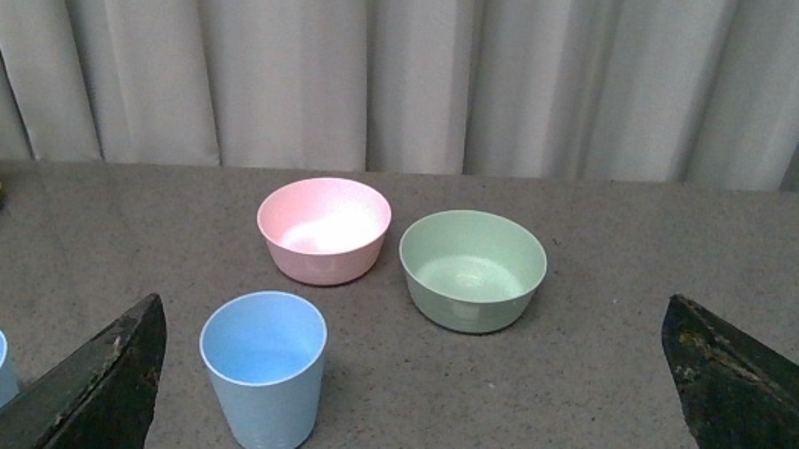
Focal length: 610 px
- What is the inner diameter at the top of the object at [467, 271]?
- 0.11 meters
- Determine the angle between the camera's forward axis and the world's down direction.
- 55 degrees
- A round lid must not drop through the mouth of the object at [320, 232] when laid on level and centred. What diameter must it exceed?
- 0.12 meters
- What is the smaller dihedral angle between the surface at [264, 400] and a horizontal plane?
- 82 degrees
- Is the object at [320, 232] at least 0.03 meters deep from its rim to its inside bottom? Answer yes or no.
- Yes
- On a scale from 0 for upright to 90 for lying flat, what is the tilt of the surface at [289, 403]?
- 7 degrees
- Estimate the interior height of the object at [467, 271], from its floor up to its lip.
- 0.04 meters
